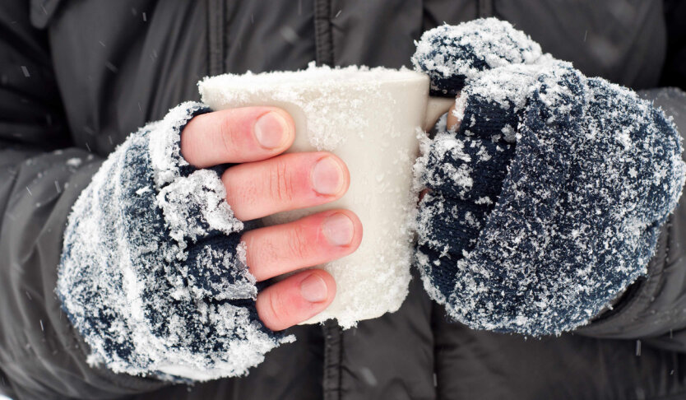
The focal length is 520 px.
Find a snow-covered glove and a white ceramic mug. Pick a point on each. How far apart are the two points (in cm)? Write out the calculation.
Snow-covered glove: at (160, 266), depth ≈ 18.7 cm
White ceramic mug: at (368, 155), depth ≈ 17.2 cm
Offset across the image ≈ 8.3 cm
Depth offset = 18.7 - 17.2 = 1.5 cm
Distance = √(offset across the image² + depth offset²) = √(8.3² + 1.5²) = 8.4 cm
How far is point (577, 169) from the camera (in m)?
0.169
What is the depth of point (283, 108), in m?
0.166
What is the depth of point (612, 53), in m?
0.270
